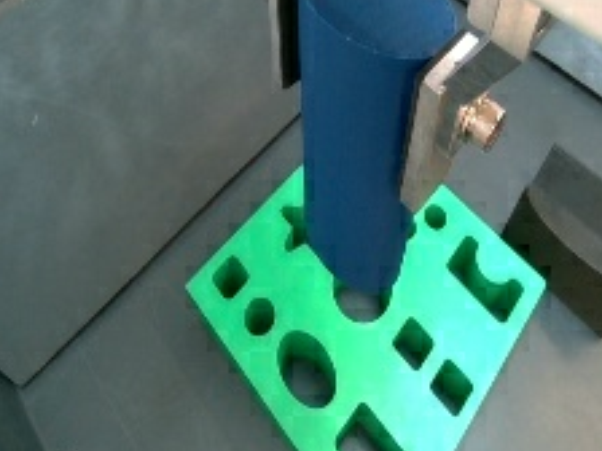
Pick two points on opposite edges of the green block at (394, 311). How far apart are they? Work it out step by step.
Real size ≈ 22.8 cm
Edge pixels: (281, 425), (482, 224)
Size in pixels = √((482 − 281)² + (425 − 224)²) = 284 px
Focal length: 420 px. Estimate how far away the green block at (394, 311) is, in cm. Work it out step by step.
Distance = focal length × real size / size in pixels = 420 × 22.8 / 284 = 33.7 cm
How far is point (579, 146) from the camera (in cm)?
51.1
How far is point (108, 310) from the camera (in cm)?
41.0
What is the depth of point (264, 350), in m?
0.35
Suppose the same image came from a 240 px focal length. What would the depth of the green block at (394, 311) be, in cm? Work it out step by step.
Distance = focal length × real size / size in pixels = 240 × 22.8 / 284 = 19.3 cm
